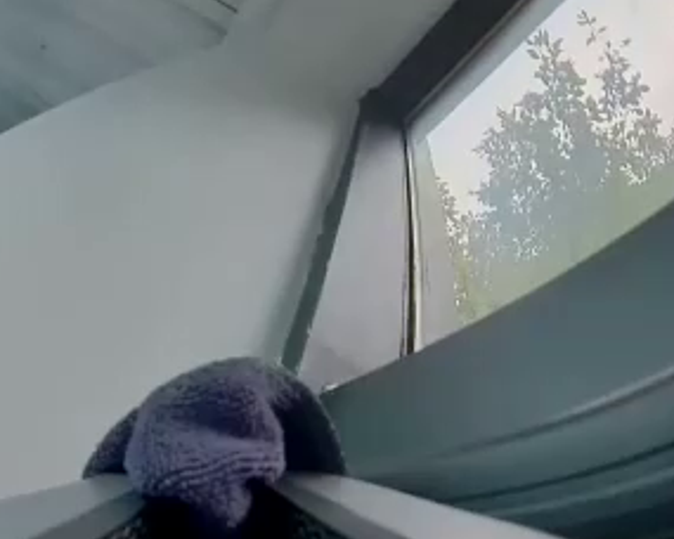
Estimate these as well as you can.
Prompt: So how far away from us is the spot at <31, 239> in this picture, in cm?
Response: 16.7

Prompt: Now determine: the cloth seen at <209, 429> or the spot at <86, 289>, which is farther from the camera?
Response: spot at <86, 289>

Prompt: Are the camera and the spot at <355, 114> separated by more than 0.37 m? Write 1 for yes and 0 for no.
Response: 1

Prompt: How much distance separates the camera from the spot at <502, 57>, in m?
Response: 0.662

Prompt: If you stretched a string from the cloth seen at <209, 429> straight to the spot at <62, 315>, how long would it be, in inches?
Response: 5.8

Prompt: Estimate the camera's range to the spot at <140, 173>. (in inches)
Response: 10.2

